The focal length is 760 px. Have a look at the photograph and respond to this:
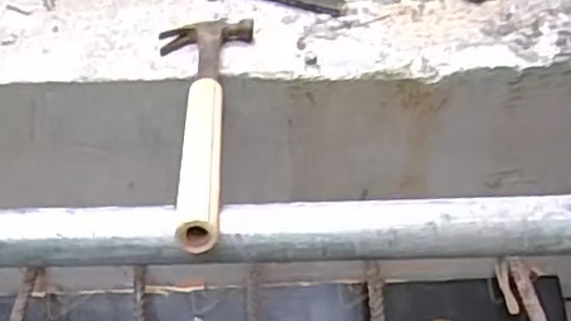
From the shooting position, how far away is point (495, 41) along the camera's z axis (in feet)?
2.762

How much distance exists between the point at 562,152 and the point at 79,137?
546 millimetres

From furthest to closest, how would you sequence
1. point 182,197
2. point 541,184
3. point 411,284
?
point 411,284, point 541,184, point 182,197

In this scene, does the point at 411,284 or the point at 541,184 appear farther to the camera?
the point at 411,284

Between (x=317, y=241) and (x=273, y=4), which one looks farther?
(x=273, y=4)

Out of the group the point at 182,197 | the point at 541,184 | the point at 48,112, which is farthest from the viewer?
the point at 541,184

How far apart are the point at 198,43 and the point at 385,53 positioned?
0.655ft

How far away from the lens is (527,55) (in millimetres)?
825

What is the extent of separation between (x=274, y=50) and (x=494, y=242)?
33.7cm

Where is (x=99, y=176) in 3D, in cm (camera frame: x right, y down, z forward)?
(-21.6, 1.9, 87.1)

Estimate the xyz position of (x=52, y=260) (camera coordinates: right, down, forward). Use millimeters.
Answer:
(-183, 79, 587)

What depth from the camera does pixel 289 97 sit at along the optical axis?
0.821 meters

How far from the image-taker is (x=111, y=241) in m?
0.588

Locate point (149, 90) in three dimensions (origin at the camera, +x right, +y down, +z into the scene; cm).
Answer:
(-14.7, -7.5, 81.1)

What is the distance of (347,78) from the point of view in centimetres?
81.1

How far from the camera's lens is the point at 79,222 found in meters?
0.593

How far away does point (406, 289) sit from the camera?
40.53 inches

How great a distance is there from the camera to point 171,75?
31.68 inches

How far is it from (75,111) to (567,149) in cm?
55.2

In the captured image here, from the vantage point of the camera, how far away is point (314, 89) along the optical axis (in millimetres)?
816

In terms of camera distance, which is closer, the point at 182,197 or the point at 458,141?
the point at 182,197

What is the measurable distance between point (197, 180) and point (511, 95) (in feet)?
1.331

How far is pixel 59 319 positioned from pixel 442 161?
53.5 cm
